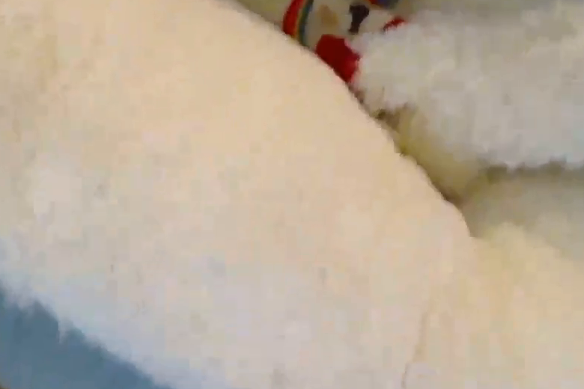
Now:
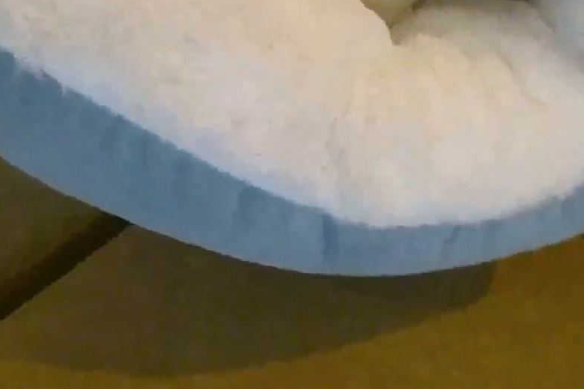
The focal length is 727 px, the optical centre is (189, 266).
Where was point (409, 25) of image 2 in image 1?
[486, 205]
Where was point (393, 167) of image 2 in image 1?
out of view
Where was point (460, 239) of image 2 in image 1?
out of view
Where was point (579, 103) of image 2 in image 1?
out of view
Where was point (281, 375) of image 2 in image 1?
out of view
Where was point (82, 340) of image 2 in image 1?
out of view
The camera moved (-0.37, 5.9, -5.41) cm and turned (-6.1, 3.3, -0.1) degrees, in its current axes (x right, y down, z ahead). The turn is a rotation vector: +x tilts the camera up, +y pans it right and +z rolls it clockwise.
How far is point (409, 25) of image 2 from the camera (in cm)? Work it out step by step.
In image 1: (486, 205)
Lens distortion: small
Without the rotation = (486, 205) rotated by (6.1, -3.3, 0.1) degrees = (442, 129)
Parallax in y = 129 − 25 = 104 px
Pixels from centre = 129 − 266 = -137 px
Depth = (focal length × move down − pixels from centre × move ahead) / parallax = (727 × 5.9 − (-137) × (-5.41)) / 104 = (4289.3 − 741.17) / 104 = 3548.13 / 104 = 34.1 cm
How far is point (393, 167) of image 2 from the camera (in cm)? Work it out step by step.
In image 1: out of view, so can't triangulate
Estimated depth ≈ 25.6 cm
